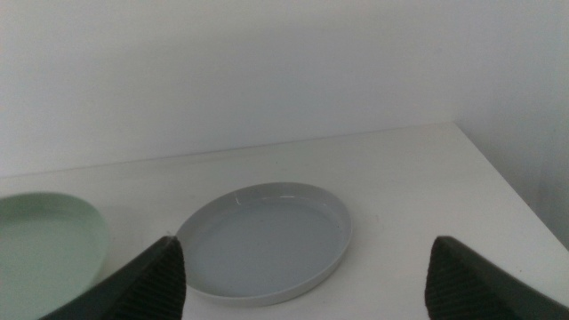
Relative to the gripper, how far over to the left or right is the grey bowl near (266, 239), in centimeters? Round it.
Should be 3cm to the left.
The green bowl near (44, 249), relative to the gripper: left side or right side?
Going by the photo, left.
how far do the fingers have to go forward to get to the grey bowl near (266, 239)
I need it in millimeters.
Approx. 266mm.
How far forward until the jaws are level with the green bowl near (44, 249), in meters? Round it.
Approximately 0.29m.
